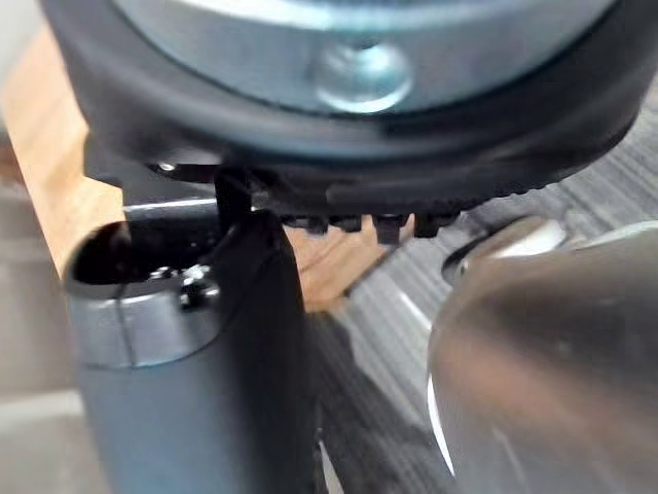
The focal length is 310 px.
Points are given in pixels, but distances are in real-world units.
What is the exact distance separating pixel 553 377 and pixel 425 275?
1.676 feet

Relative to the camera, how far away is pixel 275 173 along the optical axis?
0.06 metres

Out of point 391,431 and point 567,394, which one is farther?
point 391,431

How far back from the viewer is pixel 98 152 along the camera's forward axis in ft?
0.20

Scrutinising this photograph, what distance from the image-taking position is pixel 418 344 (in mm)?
621

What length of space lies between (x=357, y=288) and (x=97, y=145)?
2.071ft

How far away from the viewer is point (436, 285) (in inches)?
24.13

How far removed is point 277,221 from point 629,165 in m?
0.69

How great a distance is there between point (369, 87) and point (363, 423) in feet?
2.35

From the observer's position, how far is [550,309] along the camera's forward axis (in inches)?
5.59

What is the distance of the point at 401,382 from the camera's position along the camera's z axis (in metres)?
0.63

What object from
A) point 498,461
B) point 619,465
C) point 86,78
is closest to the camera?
point 86,78

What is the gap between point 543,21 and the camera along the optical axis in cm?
4.2

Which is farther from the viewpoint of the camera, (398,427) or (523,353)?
(398,427)

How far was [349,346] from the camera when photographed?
677 mm

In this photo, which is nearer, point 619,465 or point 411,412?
point 619,465

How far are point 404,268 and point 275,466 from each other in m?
0.60

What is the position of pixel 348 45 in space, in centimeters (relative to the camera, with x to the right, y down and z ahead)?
(0.2, -2.8, 4.3)

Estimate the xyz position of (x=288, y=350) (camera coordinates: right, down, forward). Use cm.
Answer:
(-1.0, 2.1, 6.6)

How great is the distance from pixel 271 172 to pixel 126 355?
0.04 metres

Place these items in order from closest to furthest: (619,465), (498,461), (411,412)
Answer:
(619,465) < (498,461) < (411,412)

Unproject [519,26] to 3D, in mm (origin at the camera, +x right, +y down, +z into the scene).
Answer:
(25, -31, 42)

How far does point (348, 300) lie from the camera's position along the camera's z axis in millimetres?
683
